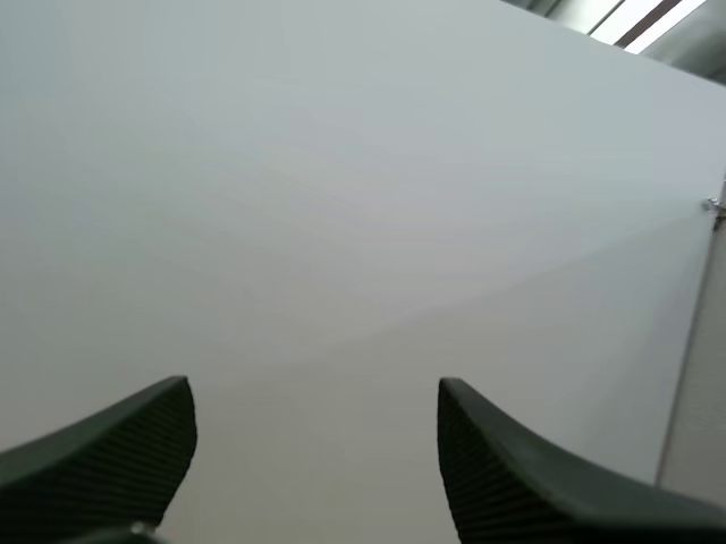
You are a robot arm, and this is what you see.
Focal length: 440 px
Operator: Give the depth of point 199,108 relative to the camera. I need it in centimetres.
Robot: Along the camera's viewing axis, point 199,108 is 50 cm out.
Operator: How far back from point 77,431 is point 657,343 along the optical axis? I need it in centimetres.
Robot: The additional distance from the camera to point 657,343, beyond point 77,431, is 45 cm.
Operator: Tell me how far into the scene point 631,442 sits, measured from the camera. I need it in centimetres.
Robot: The distance from the camera to point 631,442 is 51 cm.
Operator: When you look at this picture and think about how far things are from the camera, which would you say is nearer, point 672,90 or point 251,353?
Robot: Of point 672,90 and point 251,353, the camera is closer to point 251,353.
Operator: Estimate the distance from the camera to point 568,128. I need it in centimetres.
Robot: The distance between the camera and point 568,128 comes out to 54 cm.
